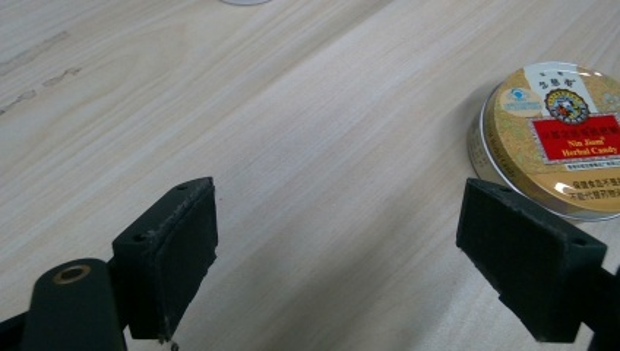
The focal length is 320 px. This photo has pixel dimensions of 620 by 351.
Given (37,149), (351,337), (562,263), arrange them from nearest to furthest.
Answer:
(562,263), (351,337), (37,149)

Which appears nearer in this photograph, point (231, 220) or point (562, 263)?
point (562, 263)

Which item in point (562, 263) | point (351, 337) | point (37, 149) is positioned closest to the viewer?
point (562, 263)

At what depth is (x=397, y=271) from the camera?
0.130 metres

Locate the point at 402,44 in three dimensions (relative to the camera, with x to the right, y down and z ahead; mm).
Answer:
(51, -72, 174)

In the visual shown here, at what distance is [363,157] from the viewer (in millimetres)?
148

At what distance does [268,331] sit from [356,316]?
1.36 inches

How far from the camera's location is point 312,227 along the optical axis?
0.446ft

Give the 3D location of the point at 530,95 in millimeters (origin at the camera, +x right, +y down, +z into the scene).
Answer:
(93, -34, 133)

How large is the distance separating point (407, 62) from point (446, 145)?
0.051m

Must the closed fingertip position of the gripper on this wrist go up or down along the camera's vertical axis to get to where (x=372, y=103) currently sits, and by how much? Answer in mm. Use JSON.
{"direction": "up", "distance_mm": 44}

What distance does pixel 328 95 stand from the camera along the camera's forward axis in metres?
0.160

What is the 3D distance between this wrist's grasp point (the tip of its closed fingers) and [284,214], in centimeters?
3.3

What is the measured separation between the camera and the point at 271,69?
165 mm

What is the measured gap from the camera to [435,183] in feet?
0.474

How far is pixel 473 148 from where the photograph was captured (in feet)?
0.478

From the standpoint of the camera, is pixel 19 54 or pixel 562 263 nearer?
pixel 562 263

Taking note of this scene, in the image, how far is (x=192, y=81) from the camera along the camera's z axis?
0.530 ft

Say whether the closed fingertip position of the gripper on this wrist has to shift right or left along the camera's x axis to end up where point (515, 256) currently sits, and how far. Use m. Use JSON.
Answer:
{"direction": "right", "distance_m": 0.039}

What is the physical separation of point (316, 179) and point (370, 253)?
0.131 ft

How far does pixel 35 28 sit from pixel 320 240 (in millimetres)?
192

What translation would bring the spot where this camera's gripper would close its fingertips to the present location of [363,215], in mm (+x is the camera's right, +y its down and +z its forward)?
(14, 10, 25)

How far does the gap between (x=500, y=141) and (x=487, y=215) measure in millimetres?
56

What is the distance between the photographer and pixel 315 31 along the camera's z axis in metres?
0.176

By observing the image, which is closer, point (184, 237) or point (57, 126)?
point (184, 237)

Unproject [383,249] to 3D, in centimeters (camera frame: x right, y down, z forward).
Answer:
(3.1, 3.1, 13.3)

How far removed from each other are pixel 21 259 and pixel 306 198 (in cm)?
11.9
